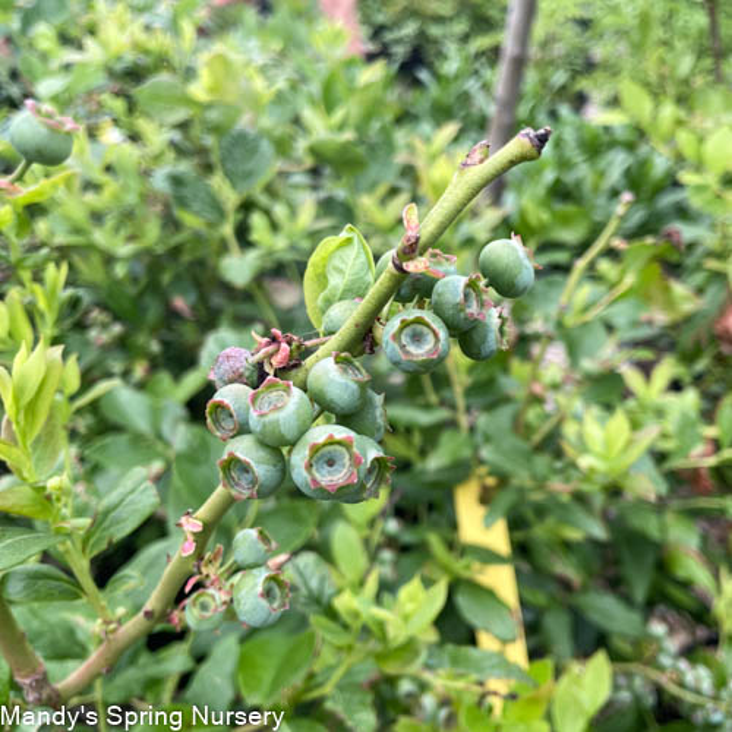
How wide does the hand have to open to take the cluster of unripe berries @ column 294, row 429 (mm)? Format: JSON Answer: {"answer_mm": 30}
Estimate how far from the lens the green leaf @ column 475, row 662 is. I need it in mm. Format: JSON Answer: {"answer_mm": 263}
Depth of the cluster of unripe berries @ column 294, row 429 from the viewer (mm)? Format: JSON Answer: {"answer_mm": 159}
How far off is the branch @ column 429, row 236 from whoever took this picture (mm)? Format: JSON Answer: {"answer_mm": 155}
